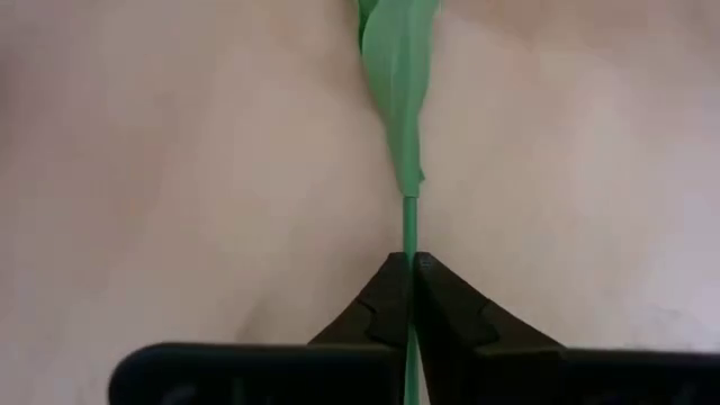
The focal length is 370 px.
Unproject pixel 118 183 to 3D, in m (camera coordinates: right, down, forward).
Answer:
(-0.080, -0.007, 0.118)

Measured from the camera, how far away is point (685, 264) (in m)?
0.111

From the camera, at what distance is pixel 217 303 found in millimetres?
112

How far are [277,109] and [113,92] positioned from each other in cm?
5.7

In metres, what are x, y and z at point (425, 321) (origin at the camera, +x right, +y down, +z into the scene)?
(0.014, 0.025, 0.080)

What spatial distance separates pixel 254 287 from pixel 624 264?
115 millimetres

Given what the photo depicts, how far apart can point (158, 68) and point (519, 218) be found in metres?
0.130

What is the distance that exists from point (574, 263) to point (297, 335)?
0.289ft

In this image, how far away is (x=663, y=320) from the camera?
10.9 cm

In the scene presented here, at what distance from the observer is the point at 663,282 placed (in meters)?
0.111

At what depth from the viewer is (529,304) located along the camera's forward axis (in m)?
0.110

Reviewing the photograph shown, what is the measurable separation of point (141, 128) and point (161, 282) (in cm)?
5.2

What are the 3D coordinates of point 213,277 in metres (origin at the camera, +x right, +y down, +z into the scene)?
(-0.047, 0.022, 0.113)

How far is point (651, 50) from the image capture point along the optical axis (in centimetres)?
12.2

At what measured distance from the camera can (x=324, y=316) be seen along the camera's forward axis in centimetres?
11.1

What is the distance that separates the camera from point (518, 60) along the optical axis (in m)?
0.122

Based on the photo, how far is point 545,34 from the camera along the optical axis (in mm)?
123

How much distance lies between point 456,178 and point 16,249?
0.143 meters
